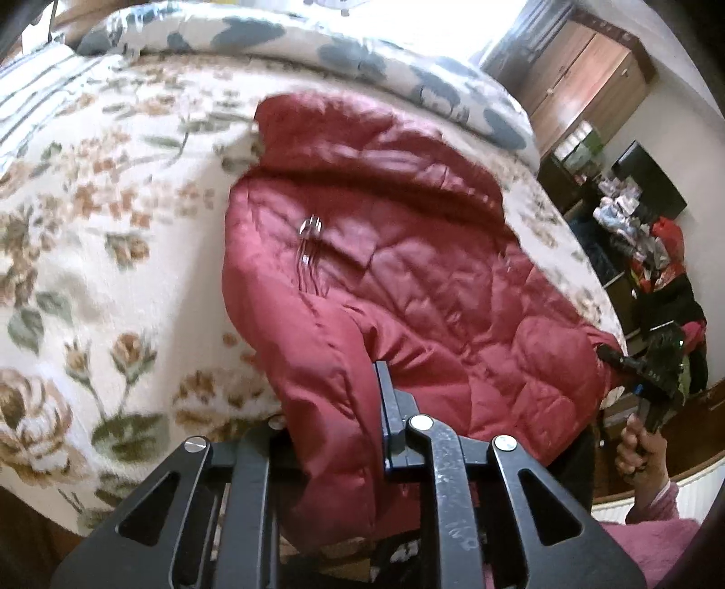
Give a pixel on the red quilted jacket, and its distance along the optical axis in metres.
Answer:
(385, 253), 0.269 metres

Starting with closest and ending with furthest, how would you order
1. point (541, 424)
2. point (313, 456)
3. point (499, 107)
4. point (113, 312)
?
point (313, 456) → point (113, 312) → point (541, 424) → point (499, 107)

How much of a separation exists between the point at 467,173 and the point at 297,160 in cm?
28.4

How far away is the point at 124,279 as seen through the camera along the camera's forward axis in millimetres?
189

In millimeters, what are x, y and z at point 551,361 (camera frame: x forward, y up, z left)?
(240, -71, -221)

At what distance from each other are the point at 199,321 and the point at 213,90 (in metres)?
0.516

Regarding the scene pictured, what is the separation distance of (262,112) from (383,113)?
6.95 inches

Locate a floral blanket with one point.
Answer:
(91, 253)

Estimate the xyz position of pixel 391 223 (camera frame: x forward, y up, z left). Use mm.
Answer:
(302, 81, -48)

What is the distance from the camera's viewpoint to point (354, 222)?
0.280 m

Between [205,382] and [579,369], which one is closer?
[205,382]

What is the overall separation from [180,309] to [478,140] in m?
1.102

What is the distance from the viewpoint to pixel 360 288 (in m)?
0.235

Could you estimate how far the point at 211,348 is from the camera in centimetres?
19.4

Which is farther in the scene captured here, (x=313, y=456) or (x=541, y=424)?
(x=541, y=424)

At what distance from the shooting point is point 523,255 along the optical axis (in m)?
0.412

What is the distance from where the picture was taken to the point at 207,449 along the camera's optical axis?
0.064 meters

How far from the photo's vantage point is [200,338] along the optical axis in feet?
0.636

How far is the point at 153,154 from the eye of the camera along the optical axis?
0.278 metres

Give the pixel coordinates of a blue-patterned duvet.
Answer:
(281, 41)
